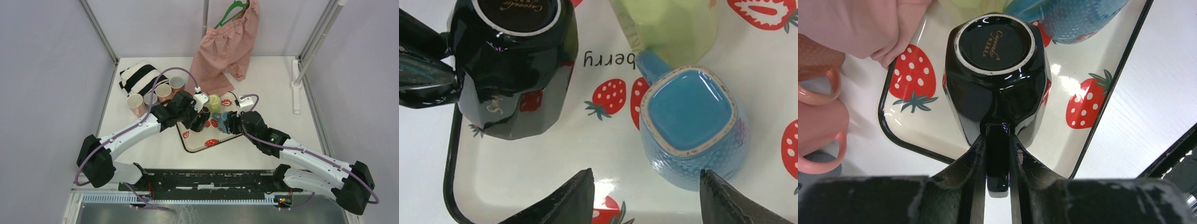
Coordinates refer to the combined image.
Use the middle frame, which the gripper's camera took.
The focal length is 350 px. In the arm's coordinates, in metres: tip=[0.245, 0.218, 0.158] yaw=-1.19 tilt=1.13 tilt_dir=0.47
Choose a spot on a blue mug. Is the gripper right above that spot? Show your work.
Blue mug: pixel (692, 121)
Going straight down, the gripper lands at: (681, 196)
Error right in the picture: about 0.019 m
Error up in the picture: about 0.036 m
Picture right, in the arm's axes = (cos(yaw), sin(yaw)) = (cos(-1.19), sin(-1.19)) = (0.372, -0.928)
Picture up, in the arm's axes = (-sin(yaw), cos(yaw)) = (0.928, 0.372)
Move = error right * picture right + error up * picture up = 0.019 * (0.372, -0.928) + 0.036 * (0.928, 0.372) = (0.040, -0.004) m
Goal = tip + move = (0.245, 0.218) + (0.040, -0.004) = (0.285, 0.214) m
Distance to move = sqrt(0.040^2 + (-0.004)^2) = 0.040 m
Lined up (within 0.02 m)? 0.040 >= 0.02, so no
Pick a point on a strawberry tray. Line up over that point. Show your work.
Strawberry tray: pixel (552, 176)
Going straight down, the gripper lands at: (681, 196)
Error right in the picture: about -0.116 m
Error up in the picture: about 0.019 m
Picture right, in the arm's axes = (cos(yaw), sin(yaw)) = (cos(-1.19), sin(-1.19)) = (0.372, -0.928)
Picture up, in the arm's axes = (-sin(yaw), cos(yaw)) = (0.928, 0.372)
Move = error right * picture right + error up * picture up = -0.116 * (0.372, -0.928) + 0.019 * (0.928, 0.372) = (-0.026, 0.115) m
Goal = tip + move = (0.245, 0.218) + (-0.026, 0.115) = (0.219, 0.333) m
Distance to move = sqrt((-0.026)^2 + 0.115^2) = 0.118 m
Lined up to begin with (within 0.02 m)? 0.118 >= 0.02, so no
